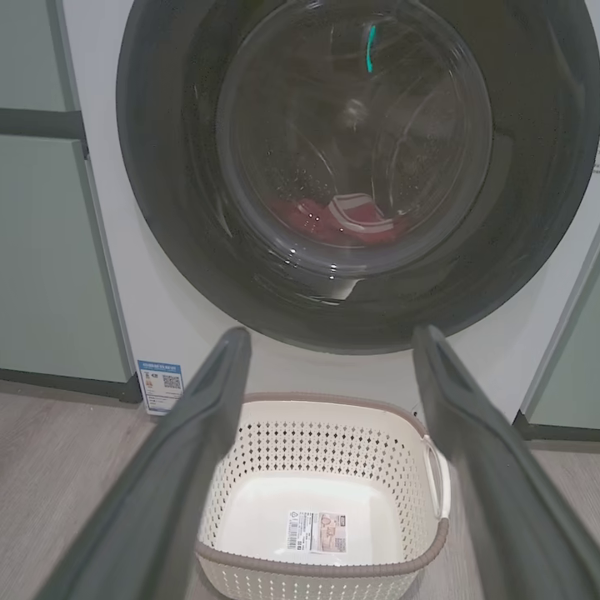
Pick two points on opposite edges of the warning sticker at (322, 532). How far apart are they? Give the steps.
True size ≈ 8.7 cm
Edges: (286, 530), (345, 534)
Size in the image = √((345 − 286)² + (534 − 530)²) = 59 px
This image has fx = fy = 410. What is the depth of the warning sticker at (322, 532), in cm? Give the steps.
Depth = focal length × true size / size in the image = 410 × 8.7 / 59 = 60.5 cm
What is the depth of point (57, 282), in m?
0.597
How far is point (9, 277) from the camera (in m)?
0.597
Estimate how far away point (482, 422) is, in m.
0.073
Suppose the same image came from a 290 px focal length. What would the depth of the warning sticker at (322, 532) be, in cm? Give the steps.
Depth = focal length × true size / size in the image = 290 × 8.7 / 59 = 42.8 cm
